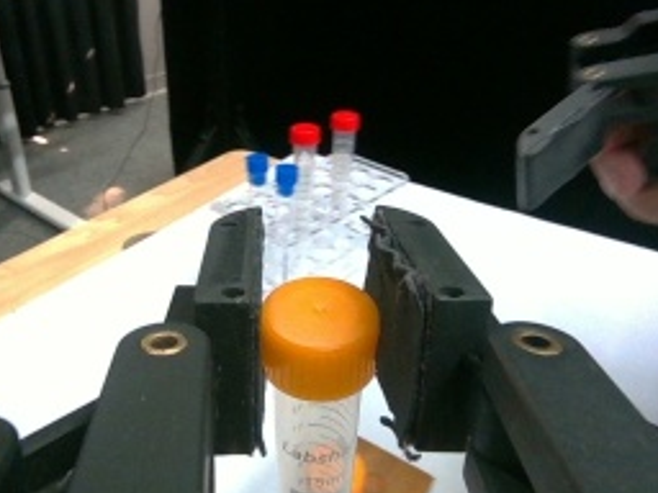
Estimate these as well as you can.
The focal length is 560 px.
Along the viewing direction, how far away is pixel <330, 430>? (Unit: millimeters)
Looks like 96 millimeters.

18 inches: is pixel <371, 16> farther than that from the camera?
yes

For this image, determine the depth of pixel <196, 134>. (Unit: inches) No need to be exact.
I'd estimate 63 inches.

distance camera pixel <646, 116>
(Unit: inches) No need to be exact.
8 inches, roughly.

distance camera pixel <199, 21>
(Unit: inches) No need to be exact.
56 inches from the camera.

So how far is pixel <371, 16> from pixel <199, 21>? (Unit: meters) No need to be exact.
Around 0.53 meters, point to point.

